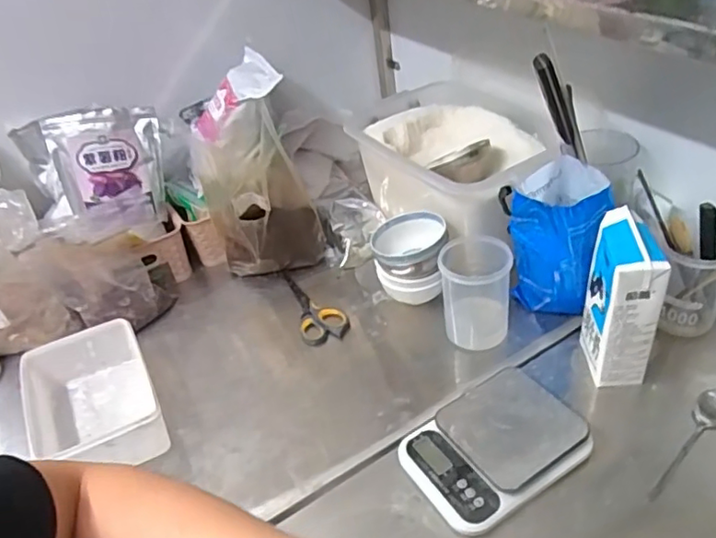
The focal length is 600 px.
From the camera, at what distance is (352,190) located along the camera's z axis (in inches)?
44.38

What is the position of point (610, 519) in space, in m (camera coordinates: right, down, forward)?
(0.274, 0.271, 0.623)

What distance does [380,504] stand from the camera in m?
0.669

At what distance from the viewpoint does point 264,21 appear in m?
1.260

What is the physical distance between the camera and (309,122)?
1131mm

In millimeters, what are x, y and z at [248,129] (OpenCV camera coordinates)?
(-179, -227, 1001)

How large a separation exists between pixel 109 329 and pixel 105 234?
0.159 metres

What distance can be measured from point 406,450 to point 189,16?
0.953 metres

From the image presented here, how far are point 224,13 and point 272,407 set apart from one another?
0.821 m

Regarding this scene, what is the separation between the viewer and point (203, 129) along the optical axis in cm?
104.2

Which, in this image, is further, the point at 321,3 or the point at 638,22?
the point at 321,3

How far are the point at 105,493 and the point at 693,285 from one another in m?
0.721

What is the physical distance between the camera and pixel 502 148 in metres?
0.965

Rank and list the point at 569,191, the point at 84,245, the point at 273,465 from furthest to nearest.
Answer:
the point at 84,245 > the point at 569,191 > the point at 273,465

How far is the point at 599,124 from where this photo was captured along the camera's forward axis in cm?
85.9

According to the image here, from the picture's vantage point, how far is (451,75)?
1119 millimetres

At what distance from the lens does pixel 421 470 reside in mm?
685

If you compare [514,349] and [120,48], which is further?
[120,48]

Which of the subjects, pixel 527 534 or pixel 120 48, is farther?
pixel 120 48

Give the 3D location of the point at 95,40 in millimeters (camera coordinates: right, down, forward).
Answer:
(-523, -453, 1247)

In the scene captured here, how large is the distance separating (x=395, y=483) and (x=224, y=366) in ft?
1.082

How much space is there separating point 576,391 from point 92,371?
69.1cm

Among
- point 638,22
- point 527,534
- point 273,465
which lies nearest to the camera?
point 638,22
